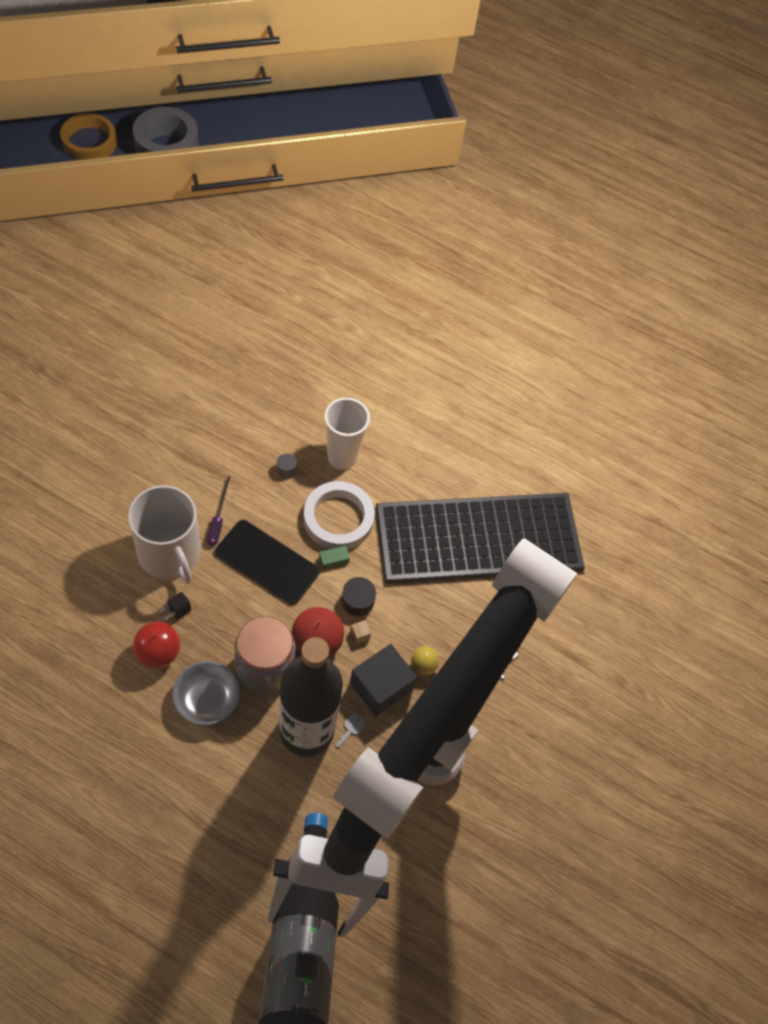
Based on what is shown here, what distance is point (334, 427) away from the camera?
1650 millimetres

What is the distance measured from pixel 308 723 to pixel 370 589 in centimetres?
27.8

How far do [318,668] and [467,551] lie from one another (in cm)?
44.7

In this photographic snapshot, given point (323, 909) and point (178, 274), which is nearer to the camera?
point (323, 909)

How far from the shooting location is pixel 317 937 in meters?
1.23

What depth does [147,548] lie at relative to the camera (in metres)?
1.49

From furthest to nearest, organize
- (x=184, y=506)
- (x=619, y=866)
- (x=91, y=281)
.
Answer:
(x=91, y=281) → (x=184, y=506) → (x=619, y=866)

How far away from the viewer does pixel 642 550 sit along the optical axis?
1.66 meters

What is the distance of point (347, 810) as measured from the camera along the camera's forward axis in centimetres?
109.5

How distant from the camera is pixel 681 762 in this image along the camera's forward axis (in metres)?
1.51

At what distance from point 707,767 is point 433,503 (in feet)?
1.78

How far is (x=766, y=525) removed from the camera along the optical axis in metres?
1.71

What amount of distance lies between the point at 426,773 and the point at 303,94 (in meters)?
1.29

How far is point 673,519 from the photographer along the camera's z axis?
169.4cm

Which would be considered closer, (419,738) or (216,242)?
(419,738)

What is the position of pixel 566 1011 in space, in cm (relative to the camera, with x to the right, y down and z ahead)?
(22.6, 61.8, 134.5)

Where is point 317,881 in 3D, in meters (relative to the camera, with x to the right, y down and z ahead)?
(-0.071, 0.396, 1.164)
